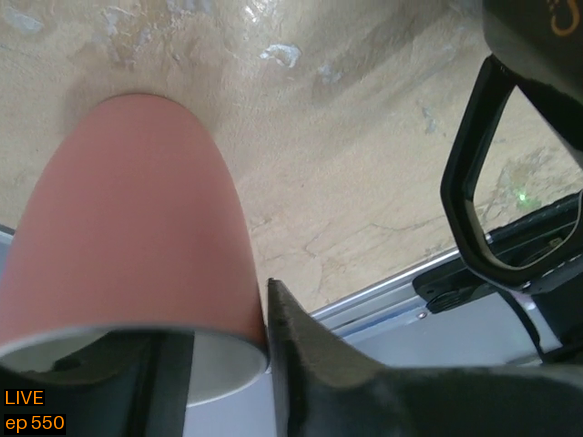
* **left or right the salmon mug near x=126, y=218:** left
